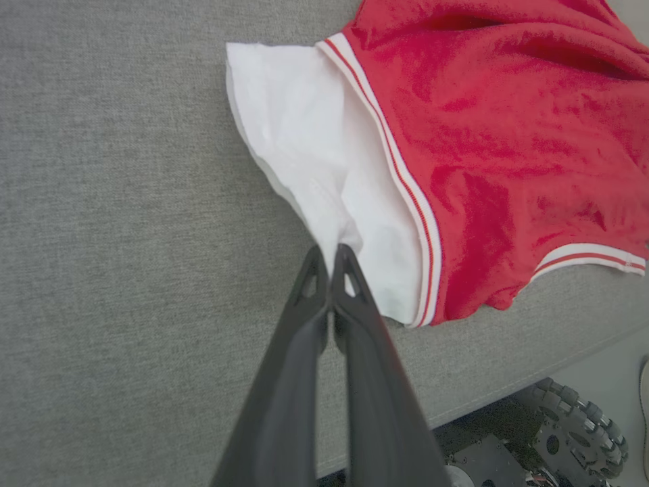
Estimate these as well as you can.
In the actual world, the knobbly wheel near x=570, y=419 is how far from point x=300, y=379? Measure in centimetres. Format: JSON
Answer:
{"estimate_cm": 51.2}
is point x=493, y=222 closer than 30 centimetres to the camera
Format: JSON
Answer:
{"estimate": true}
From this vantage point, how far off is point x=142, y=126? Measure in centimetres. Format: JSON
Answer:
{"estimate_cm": 14.1}
